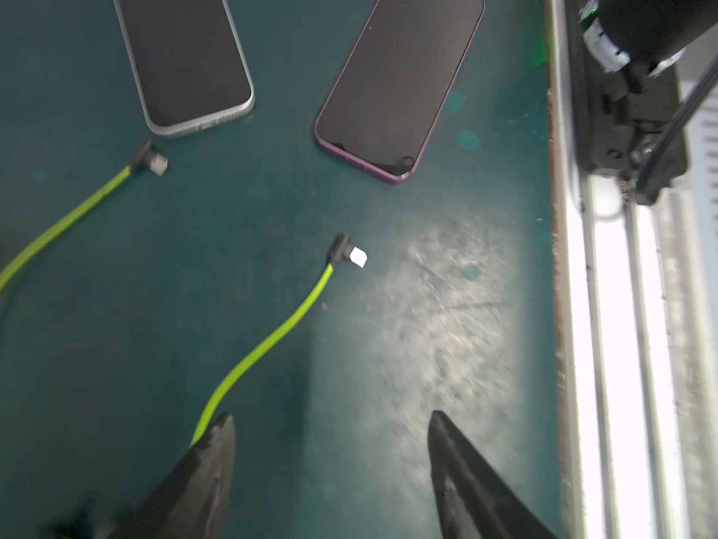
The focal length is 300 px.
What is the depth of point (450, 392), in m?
0.178
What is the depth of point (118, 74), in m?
0.203
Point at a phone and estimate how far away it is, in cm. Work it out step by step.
Pixel: (375, 122)
Opposite edges: (351, 52), (446, 95)
Size in pixels = √((446 - 351)² + (95 - 52)²) = 104 px
Physical size ≈ 7.2 cm
Distance from the camera = focal length × physical size / size in pixels = 300 × 7.2 / 104 = 20.8 cm
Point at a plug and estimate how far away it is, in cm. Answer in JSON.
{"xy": [148, 158], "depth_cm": 19.1}
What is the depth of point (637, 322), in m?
0.190
